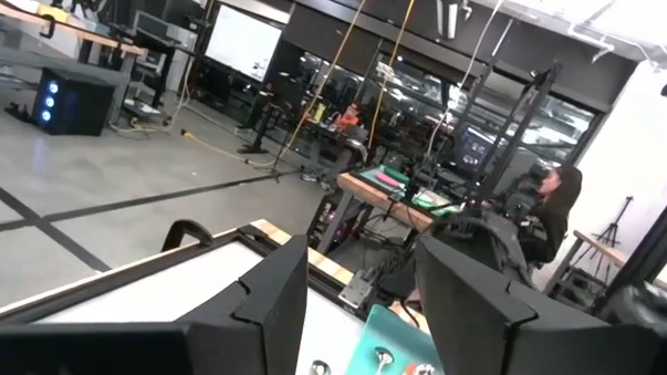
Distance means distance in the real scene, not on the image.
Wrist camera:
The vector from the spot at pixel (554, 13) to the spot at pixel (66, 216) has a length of 16.3 feet.
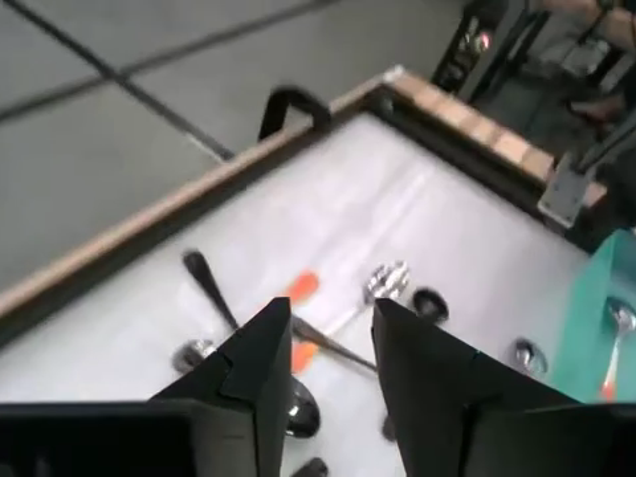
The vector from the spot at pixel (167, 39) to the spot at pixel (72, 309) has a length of 7.4 feet.
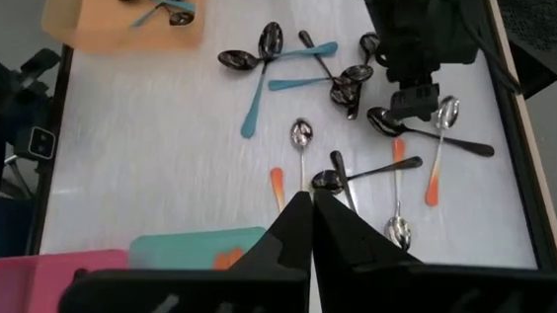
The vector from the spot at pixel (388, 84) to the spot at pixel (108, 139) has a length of 1.5 feet.
